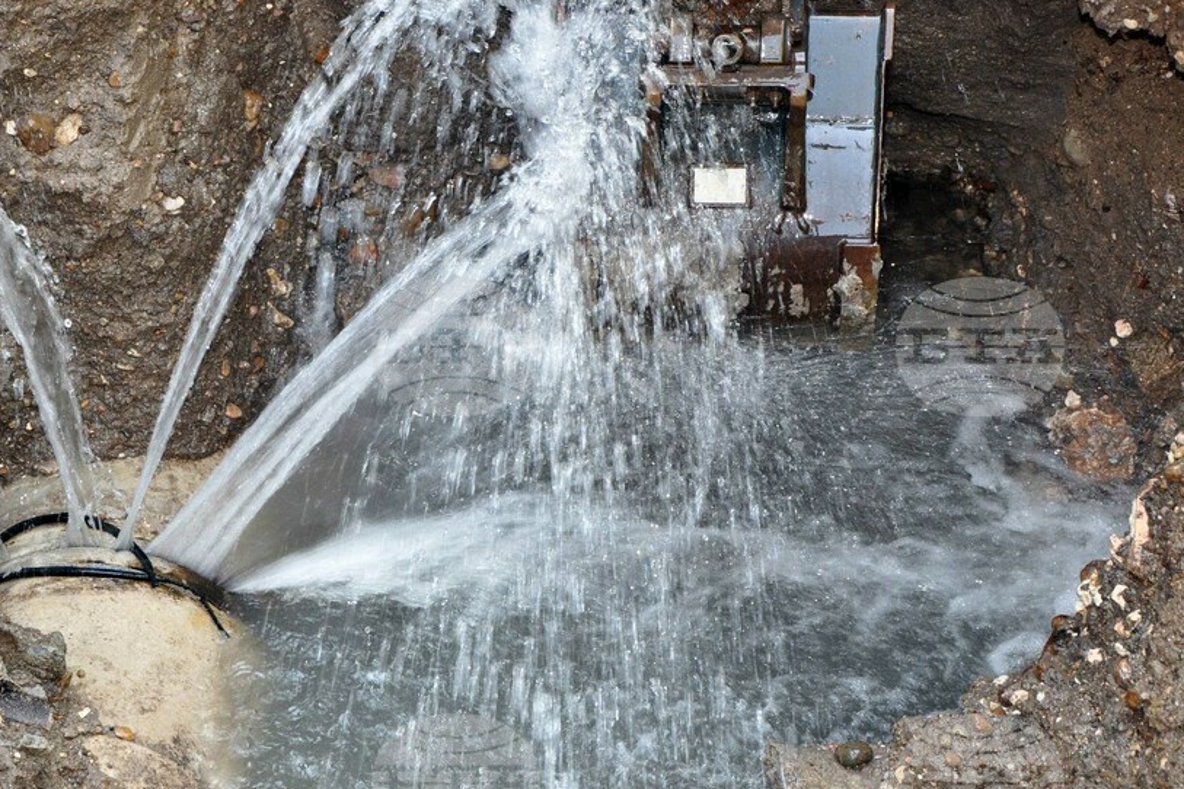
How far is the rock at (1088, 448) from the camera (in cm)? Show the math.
Opposite edges: (1053, 442), (1135, 442)
Real size ≈ 27.1 cm
Size in the image = 1135 - 1053 = 82 px
Focal length ≈ 1490 px
Depth = focal length × real size / size in the image = 1490 × 27.1 / 82 = 492.4 cm
